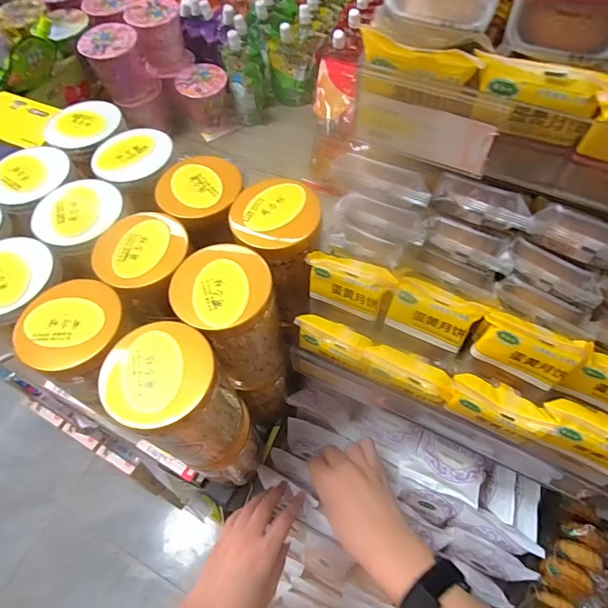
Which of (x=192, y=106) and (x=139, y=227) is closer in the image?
(x=139, y=227)

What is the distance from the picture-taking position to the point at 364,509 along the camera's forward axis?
390 mm

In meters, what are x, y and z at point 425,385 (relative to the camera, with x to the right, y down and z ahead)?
(0.098, 0.065, 0.338)

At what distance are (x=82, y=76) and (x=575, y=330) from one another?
2.734 feet

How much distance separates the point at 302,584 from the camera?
0.643 meters

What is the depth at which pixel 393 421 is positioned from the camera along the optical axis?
0.480 m

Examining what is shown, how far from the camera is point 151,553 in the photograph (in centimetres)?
131.3

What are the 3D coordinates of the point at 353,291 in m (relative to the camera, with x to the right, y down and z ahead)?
(0.042, -0.011, 0.353)

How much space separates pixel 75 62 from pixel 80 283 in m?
0.563

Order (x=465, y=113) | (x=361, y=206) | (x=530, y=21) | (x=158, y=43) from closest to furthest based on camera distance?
(x=530, y=21)
(x=465, y=113)
(x=361, y=206)
(x=158, y=43)

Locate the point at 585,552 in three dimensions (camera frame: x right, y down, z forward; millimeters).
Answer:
(298, 263, 448)

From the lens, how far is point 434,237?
0.344m

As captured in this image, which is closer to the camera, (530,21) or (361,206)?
(530,21)

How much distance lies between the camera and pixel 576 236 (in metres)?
0.294

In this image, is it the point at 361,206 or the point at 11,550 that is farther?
the point at 11,550

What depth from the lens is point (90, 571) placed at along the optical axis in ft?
4.129

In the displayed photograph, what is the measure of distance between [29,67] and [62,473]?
1.290m

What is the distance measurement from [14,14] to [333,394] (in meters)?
0.852

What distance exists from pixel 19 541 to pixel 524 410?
1.580 m

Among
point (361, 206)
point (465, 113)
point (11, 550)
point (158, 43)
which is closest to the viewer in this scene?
point (465, 113)

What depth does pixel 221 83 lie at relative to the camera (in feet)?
2.573

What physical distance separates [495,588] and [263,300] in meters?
0.406

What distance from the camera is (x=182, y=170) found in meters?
0.409
